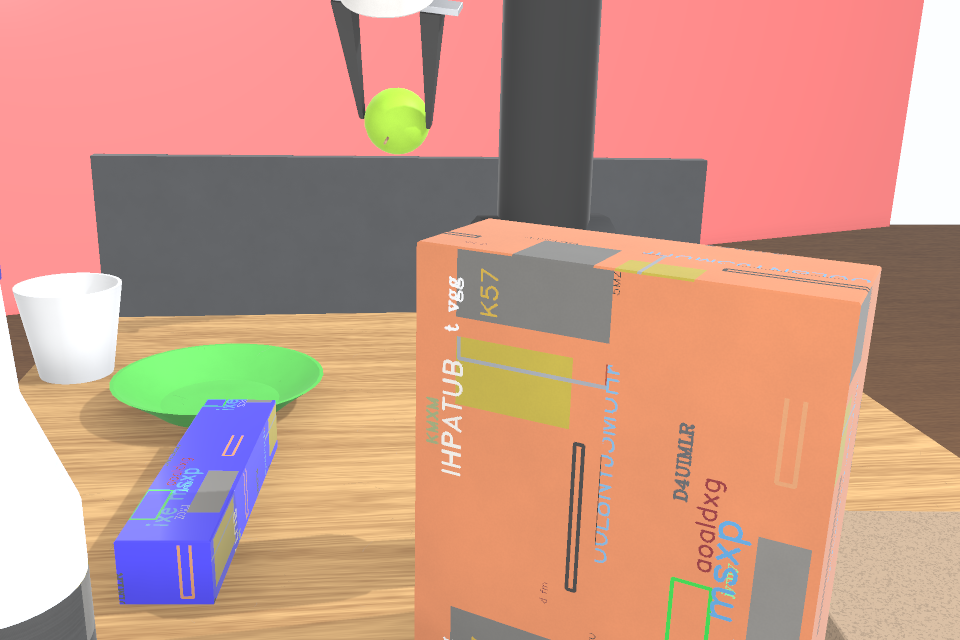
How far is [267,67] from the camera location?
3.589m

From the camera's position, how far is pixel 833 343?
31.1cm

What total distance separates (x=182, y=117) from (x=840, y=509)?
3.469m

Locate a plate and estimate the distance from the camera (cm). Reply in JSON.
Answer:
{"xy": [214, 378], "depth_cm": 78.9}

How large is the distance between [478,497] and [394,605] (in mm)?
127

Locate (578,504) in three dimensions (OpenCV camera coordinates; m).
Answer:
(0.039, 0.074, 0.373)

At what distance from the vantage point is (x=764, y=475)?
0.333 m

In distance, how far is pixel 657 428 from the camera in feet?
1.144

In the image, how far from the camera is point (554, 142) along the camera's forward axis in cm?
45.3

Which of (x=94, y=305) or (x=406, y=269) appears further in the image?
(x=406, y=269)

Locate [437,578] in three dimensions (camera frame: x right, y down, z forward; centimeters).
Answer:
(-1.9, 11.6, 41.8)

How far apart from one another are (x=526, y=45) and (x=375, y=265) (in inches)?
28.60

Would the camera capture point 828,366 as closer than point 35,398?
Yes

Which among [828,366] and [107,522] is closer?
[828,366]

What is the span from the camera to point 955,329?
3517 mm

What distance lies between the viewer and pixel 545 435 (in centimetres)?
37.3

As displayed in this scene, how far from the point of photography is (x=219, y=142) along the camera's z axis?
357.8 cm

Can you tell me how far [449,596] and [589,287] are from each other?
0.162 metres
